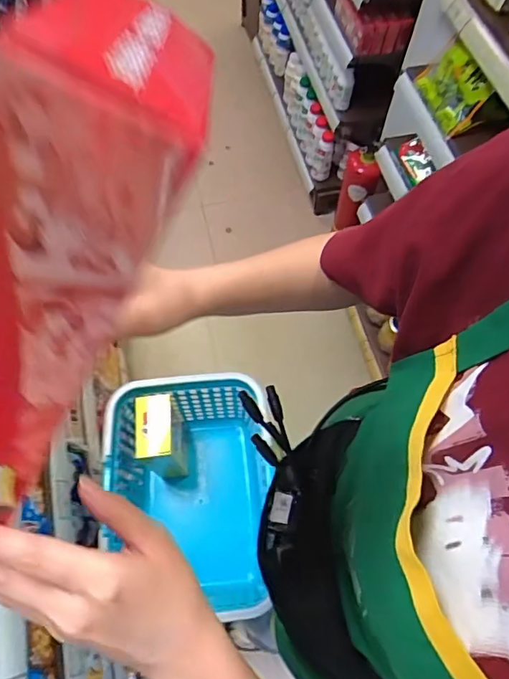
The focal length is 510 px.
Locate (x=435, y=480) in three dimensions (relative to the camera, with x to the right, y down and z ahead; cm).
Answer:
(12.1, 9.4, 34.7)

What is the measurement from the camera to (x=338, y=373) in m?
1.619

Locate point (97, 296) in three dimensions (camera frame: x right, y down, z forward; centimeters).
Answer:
(-5.2, -1.4, 16.5)

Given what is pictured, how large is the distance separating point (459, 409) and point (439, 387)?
2.0 cm

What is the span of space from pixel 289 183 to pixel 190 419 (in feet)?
3.766

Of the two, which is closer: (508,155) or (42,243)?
(42,243)

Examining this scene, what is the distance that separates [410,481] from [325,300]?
216 millimetres

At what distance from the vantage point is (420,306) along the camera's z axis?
34.1cm

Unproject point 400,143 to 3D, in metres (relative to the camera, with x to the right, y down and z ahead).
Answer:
(0.358, -0.481, 1.220)

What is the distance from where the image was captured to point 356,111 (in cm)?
154.3

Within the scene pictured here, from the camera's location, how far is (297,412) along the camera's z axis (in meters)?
1.627

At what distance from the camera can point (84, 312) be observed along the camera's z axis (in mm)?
169

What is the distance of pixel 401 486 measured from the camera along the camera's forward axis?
33.8 centimetres

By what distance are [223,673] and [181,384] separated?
0.645 metres

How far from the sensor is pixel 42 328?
17.3 cm

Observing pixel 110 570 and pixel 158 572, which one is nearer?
pixel 110 570

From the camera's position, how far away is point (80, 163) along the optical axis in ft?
0.440

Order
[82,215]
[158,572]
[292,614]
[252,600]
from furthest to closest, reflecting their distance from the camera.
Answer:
[252,600] → [292,614] → [158,572] → [82,215]

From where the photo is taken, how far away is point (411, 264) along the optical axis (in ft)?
1.098

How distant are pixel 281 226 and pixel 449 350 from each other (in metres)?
1.570

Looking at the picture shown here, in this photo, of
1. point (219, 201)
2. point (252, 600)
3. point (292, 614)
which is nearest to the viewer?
point (292, 614)

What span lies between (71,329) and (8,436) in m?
0.068

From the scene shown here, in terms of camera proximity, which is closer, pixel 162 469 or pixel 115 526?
pixel 115 526
